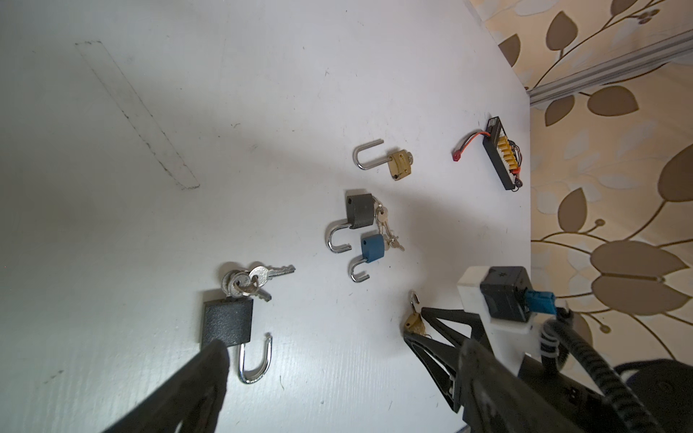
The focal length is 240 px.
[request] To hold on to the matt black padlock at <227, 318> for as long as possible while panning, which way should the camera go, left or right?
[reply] Left
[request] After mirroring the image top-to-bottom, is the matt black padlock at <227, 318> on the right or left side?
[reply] Left
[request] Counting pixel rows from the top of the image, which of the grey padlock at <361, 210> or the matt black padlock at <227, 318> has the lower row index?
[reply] The grey padlock
